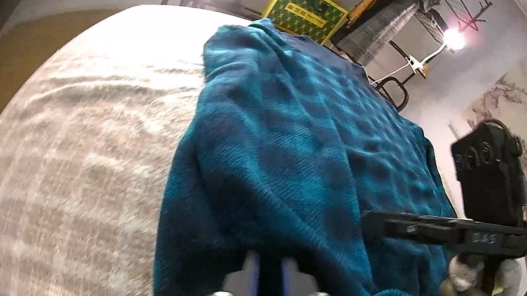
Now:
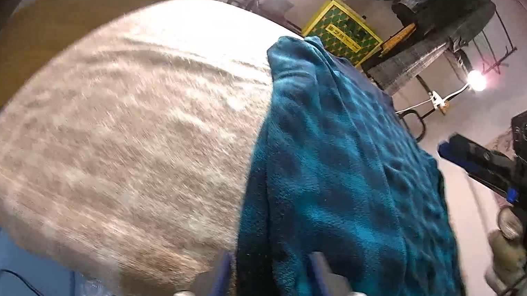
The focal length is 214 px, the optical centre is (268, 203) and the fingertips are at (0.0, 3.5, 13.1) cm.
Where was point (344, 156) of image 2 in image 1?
[291, 158]
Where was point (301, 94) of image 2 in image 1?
[232, 91]
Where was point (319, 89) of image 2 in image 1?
[260, 79]
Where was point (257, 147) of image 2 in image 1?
[173, 174]
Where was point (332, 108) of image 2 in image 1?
[279, 97]
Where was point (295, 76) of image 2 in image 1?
[228, 71]
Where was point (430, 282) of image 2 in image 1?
[422, 277]
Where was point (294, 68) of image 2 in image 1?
[230, 61]
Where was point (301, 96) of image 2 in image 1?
[233, 93]
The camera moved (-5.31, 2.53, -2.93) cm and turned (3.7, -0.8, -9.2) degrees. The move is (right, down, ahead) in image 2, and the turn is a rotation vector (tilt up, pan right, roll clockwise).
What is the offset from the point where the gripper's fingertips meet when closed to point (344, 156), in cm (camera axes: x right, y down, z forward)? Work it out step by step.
Same point in image 1: (291, 158)
Lens distortion: too large to triangulate
Estimated depth ≈ 20.0 cm
Right of the camera ≈ 7.5 cm
Down from the camera ≈ -4.7 cm
From the fingertips = (right, down, depth) - fingertips = (7.5, -4.7, 20.0) - (0.0, 3.5, 13.1) = (7.5, -8.2, 6.9) cm
If I closed now, would that point be between the fingertips? no
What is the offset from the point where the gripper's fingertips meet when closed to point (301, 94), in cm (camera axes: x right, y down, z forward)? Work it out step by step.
Same point in image 1: (232, 91)
Lens distortion: too large to triangulate
Estimated depth ≈ 20.6 cm
Right of the camera ≈ 3.5 cm
Down from the camera ≈ -11.8 cm
From the fingertips = (right, down, depth) - fingertips = (3.5, -11.8, 20.6) - (0.0, 3.5, 13.1) = (3.5, -15.3, 7.5) cm
If I closed now, would that point be between the fingertips? no
